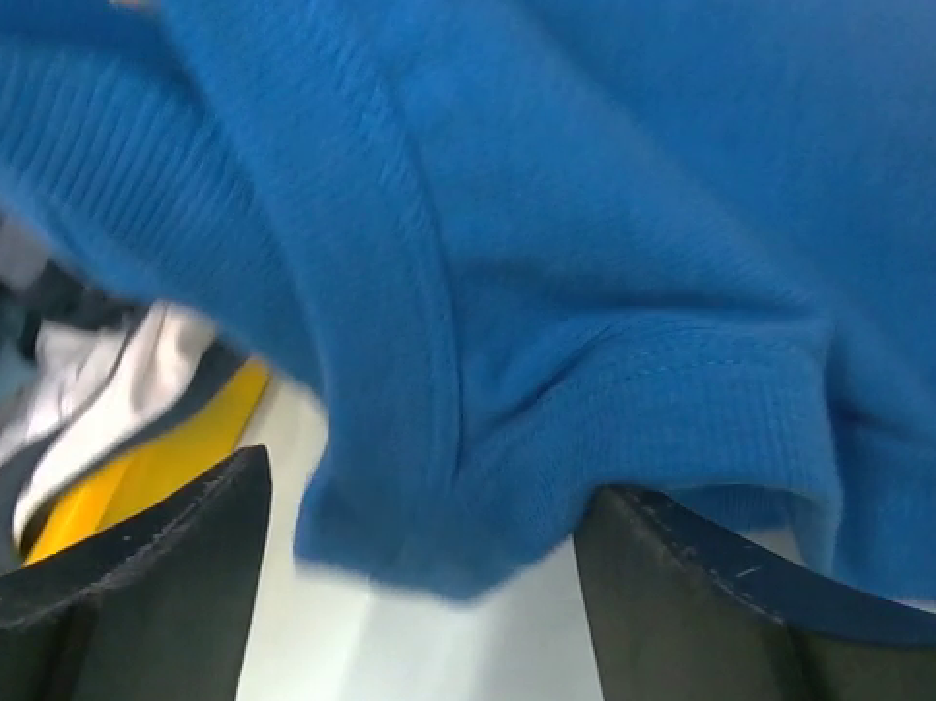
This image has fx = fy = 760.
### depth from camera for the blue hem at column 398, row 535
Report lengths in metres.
0.141 m.

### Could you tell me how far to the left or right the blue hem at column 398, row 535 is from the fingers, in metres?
Left by 0.003 m.

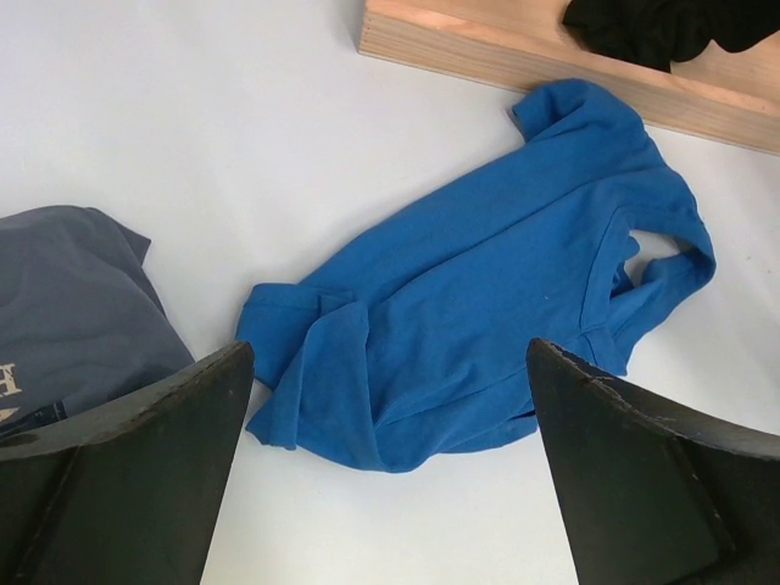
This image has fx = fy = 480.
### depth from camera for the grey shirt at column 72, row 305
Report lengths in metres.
0.285 m.

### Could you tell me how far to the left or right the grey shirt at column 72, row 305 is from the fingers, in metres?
Left by 0.192 m.

